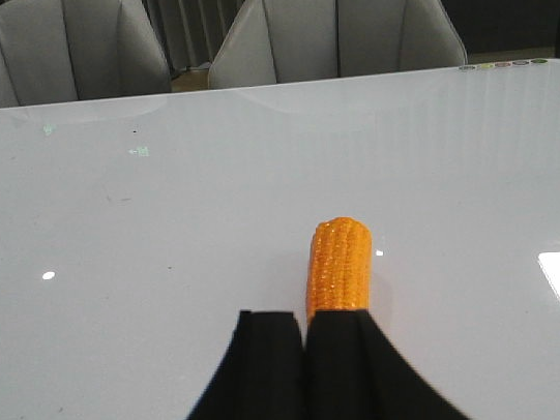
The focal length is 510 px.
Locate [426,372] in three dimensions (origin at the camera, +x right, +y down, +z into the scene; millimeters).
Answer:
(90, 100, 311)

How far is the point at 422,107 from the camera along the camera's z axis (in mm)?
713

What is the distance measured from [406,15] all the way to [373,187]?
22.56 inches

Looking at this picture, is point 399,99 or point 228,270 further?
point 399,99

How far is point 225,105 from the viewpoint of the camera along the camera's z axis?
0.828 metres

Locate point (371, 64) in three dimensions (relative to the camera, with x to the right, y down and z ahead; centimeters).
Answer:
(18.1, -28.9, 101.1)

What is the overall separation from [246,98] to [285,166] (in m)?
0.286

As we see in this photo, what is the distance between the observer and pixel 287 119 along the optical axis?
0.733m

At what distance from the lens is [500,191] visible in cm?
48.5

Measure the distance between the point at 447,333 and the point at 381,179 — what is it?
0.759ft

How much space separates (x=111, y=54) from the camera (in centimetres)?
116.5

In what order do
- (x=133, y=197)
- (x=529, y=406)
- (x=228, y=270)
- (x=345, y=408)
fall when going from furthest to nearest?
1. (x=133, y=197)
2. (x=228, y=270)
3. (x=529, y=406)
4. (x=345, y=408)

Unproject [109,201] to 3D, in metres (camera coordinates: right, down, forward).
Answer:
(-0.188, -0.010, 0.570)

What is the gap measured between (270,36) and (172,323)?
775mm

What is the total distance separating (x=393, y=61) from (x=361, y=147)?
447 mm

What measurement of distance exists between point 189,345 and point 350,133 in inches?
15.27

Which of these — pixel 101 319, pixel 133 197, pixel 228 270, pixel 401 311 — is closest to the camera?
pixel 401 311

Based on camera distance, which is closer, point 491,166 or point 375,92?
point 491,166

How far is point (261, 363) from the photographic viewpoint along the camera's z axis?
97mm

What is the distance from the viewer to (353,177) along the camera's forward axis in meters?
0.548

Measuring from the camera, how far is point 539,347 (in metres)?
0.318

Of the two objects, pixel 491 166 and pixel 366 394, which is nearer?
pixel 366 394

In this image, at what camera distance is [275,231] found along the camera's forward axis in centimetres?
47.4
